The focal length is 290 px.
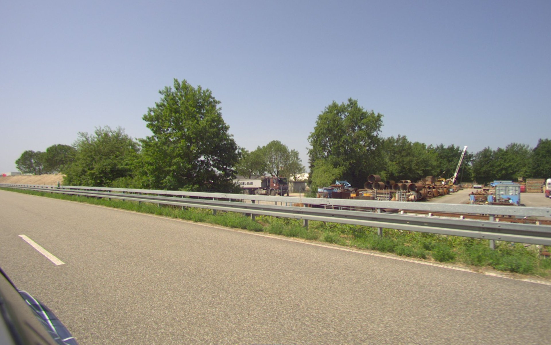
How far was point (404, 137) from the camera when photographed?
219 ft

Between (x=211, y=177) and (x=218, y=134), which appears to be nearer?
(x=218, y=134)

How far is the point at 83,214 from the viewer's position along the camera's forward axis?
11358mm

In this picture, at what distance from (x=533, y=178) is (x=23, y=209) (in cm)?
10181

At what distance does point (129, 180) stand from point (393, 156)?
56747mm

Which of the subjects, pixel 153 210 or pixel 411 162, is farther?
pixel 411 162

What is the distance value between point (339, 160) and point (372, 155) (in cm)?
875

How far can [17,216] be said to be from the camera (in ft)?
35.1

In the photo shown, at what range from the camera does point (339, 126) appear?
146ft

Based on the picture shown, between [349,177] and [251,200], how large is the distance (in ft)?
131

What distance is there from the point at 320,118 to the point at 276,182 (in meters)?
12.3

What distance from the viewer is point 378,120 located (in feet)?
149

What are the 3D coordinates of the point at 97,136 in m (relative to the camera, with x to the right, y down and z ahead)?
(-16.46, -3.22, 27.13)

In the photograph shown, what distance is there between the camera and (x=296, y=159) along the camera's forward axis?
6454 cm

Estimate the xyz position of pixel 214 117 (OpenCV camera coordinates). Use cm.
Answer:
(-346, -322, 1757)

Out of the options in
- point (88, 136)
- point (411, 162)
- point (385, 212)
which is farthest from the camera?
point (411, 162)

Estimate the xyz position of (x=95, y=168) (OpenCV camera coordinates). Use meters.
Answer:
(-15.41, -0.30, 25.06)

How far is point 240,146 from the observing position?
19706 millimetres

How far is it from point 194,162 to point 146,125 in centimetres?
386

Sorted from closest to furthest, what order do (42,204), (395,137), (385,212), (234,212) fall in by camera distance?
(385,212) → (234,212) → (42,204) → (395,137)

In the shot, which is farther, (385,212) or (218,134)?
(218,134)

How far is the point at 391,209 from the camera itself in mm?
5784

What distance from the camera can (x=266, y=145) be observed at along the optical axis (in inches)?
2646
